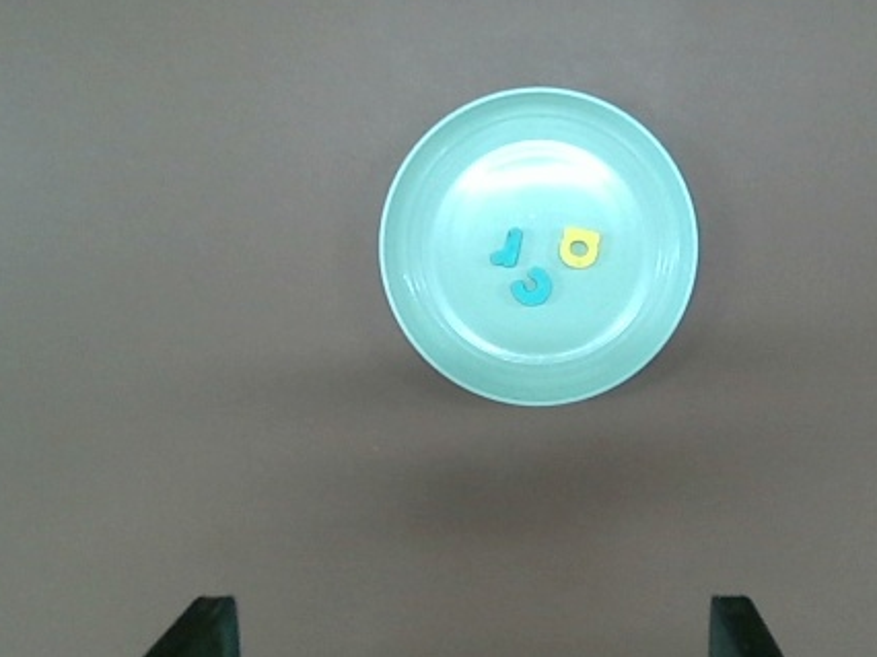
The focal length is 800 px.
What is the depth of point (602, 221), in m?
0.512
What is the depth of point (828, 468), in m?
0.535
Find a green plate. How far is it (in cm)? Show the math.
Position in the image: (536, 231)
Edge pixels: (379, 247), (696, 247)
Apparent size = 696 − 379 = 317 px
Physical size ≈ 19.7 cm
Depth = focal length × physical size / apparent size = 800 × 19.7 / 317 = 49.7 cm
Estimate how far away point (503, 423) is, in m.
0.534
